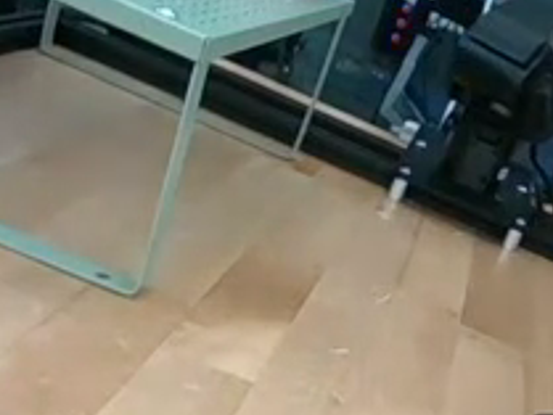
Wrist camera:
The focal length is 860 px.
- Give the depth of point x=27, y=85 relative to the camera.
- 675mm.
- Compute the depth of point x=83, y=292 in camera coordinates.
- 444mm.
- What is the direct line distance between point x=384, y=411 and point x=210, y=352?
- 89mm.
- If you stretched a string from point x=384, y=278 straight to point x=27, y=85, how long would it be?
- 293mm.
